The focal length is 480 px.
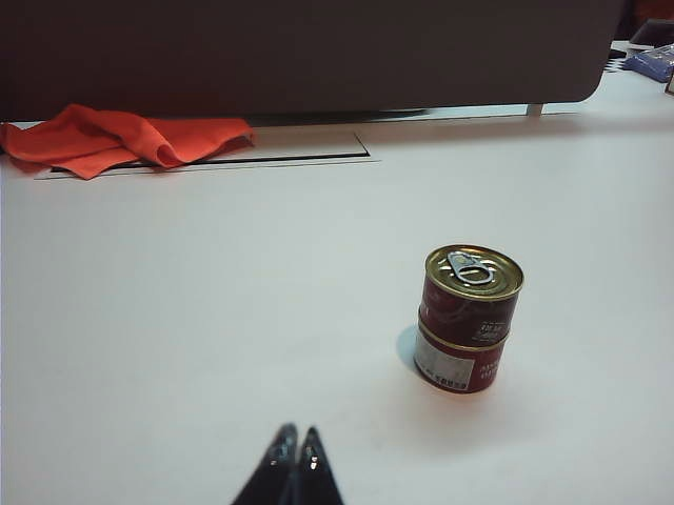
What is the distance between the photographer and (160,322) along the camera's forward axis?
33.7 cm

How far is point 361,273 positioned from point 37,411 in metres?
0.24

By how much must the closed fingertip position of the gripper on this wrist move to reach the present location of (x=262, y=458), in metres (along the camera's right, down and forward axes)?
(-0.034, 0.069, 0.155)

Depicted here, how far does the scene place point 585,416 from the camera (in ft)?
0.91

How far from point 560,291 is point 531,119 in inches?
18.82

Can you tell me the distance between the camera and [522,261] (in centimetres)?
41.6

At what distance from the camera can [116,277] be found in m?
0.38

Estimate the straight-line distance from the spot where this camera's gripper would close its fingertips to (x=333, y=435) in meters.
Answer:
0.18

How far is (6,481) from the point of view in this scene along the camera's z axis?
0.769 feet

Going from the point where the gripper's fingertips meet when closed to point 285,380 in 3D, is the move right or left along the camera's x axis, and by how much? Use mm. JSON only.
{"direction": "left", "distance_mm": 28}

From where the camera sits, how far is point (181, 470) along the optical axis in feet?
0.80

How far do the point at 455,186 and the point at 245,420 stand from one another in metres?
0.37

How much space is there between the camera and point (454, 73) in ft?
2.32

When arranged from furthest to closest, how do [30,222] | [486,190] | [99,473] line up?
1. [486,190]
2. [30,222]
3. [99,473]

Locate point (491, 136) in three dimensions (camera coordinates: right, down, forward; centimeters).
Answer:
(21.1, -17.1, 69.8)

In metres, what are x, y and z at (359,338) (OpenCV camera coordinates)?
(0.009, 0.058, 0.329)

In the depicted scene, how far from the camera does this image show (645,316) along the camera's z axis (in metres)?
0.36

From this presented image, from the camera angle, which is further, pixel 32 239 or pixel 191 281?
pixel 32 239

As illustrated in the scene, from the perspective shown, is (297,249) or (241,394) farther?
(297,249)

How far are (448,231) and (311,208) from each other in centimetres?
13.9

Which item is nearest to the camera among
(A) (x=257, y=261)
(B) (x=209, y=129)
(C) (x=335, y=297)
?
(C) (x=335, y=297)

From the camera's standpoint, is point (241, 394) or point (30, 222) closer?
point (241, 394)

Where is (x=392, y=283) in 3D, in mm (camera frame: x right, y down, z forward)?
(37, 24, 383)

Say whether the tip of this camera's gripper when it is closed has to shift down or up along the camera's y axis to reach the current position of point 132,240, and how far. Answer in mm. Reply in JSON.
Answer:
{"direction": "up", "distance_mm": 50}

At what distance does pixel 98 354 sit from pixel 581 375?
0.31 m

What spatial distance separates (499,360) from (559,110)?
2.195 ft

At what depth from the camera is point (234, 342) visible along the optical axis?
0.32 m
